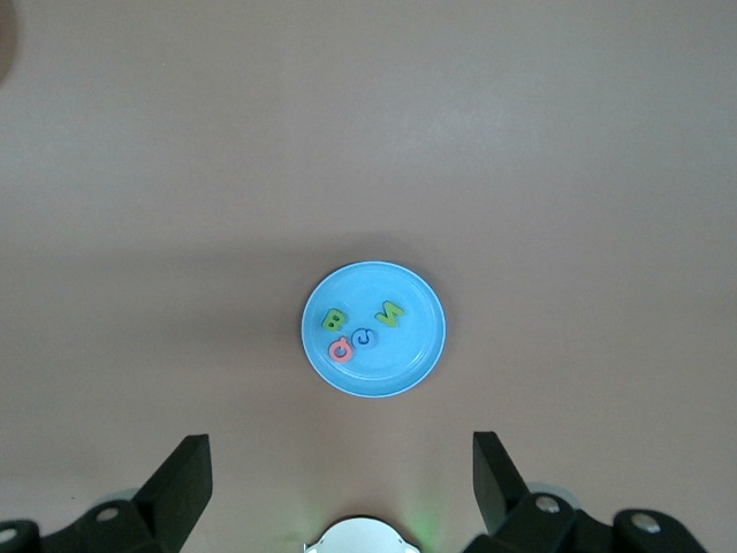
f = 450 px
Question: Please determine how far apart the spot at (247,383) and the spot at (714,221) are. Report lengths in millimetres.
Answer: About 694 millimetres

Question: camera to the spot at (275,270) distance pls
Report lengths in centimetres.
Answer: About 62.1 centimetres

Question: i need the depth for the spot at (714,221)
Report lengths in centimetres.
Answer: About 60.1 centimetres

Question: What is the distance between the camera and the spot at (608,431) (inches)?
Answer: About 26.5 inches

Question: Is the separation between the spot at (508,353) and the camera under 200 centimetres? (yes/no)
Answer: Yes

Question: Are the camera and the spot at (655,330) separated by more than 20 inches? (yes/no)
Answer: Yes

